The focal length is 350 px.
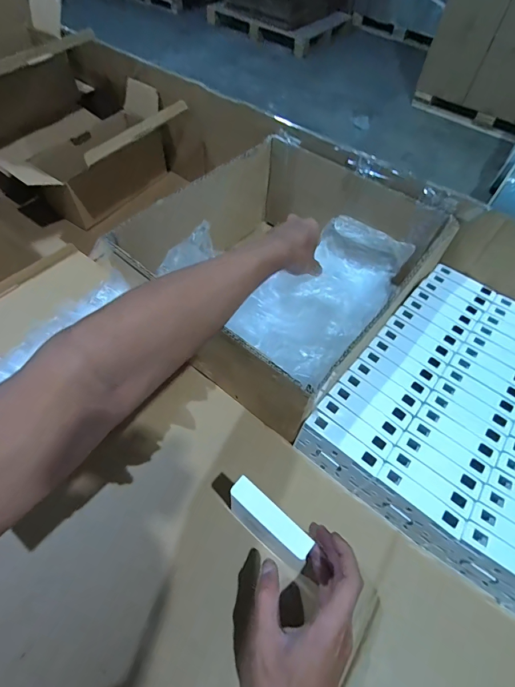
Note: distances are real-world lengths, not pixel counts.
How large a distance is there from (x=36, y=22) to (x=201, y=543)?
2.916ft

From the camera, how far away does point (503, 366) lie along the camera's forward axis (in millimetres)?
420

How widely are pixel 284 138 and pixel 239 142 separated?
0.446ft

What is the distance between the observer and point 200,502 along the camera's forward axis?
0.399 m

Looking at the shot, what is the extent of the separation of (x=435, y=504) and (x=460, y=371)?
6.29 inches

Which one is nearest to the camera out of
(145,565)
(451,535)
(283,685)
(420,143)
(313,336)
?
(283,685)

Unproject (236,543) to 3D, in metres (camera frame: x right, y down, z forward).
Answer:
(-0.023, 0.213, 0.376)

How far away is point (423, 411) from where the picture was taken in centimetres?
38.6

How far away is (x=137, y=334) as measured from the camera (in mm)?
247

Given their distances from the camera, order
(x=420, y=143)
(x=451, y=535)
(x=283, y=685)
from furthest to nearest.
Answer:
1. (x=420, y=143)
2. (x=451, y=535)
3. (x=283, y=685)

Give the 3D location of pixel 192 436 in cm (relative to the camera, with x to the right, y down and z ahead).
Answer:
(-8.1, 11.6, 44.1)

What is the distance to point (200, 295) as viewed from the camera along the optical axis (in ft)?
0.955

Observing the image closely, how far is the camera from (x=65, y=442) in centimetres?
19.8

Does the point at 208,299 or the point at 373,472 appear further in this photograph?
the point at 373,472

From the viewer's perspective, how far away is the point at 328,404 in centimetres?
38.4

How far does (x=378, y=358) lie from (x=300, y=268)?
0.475 ft

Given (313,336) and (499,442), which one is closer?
(499,442)

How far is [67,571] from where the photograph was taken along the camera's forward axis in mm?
362

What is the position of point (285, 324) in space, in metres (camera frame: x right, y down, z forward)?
(0.038, -0.025, 0.474)

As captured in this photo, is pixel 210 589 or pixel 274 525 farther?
pixel 210 589

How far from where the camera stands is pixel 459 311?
46.0 cm

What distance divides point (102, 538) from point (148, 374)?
23.4 cm

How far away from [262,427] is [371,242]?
31.5 centimetres
